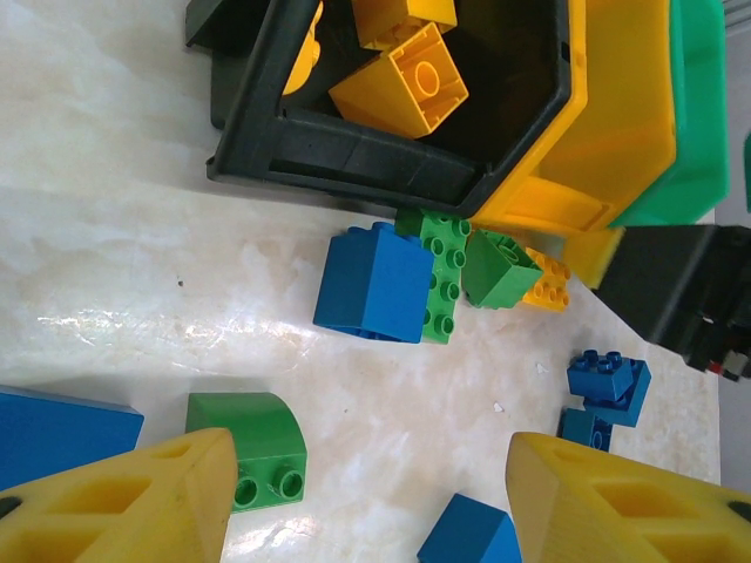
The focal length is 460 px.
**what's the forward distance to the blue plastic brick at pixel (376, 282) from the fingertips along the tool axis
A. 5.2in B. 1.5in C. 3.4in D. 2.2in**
C

